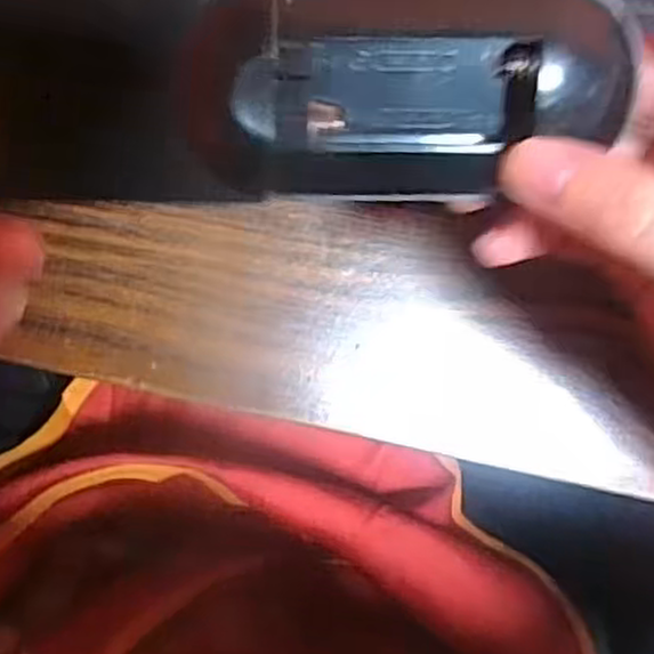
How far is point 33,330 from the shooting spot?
0.789ft

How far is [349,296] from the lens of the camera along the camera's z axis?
258 millimetres

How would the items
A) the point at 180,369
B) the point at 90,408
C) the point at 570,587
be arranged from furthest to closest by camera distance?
the point at 570,587
the point at 90,408
the point at 180,369

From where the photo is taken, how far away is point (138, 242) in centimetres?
24.6

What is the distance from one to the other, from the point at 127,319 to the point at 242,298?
36 millimetres

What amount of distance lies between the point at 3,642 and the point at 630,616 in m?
0.329

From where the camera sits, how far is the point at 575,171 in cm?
16.9

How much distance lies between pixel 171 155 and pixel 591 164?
0.085m

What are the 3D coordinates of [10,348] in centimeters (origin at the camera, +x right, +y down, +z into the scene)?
(-9.4, 0.6, 23.7)

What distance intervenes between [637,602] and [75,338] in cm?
37.3

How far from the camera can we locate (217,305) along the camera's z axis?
253 millimetres

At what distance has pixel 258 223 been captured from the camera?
25.3 centimetres

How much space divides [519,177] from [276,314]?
10.4 cm

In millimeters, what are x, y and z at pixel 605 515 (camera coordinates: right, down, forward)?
(152, 102, 500)

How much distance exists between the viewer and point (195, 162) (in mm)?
173

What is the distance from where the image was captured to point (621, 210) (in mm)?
166

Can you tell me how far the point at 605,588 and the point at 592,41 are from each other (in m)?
0.393

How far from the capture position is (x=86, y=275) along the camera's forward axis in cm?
24.4

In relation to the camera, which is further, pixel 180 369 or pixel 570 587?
pixel 570 587

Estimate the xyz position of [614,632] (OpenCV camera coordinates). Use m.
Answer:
(0.153, 0.163, 0.497)

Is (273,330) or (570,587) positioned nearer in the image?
(273,330)

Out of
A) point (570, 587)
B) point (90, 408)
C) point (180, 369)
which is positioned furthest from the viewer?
point (570, 587)
